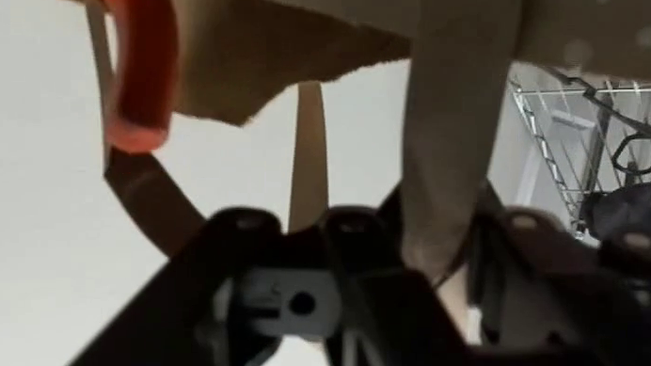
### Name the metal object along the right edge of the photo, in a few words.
a wire rack

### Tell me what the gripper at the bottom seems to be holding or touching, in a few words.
a flat, brownish strap-like strip

### Measure the flat brown handle near (454, 97) to the point at (359, 294), straight line. Report lengths in cm.
4.4

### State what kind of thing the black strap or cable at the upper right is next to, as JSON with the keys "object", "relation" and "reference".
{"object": "black strap or cable", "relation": "next to", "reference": "metal wire shelving"}

### Note to self: check how much farther the flat brown handle near (454, 97) is from the camera than the point at (359, 294). Report lengths in cm.
2.4

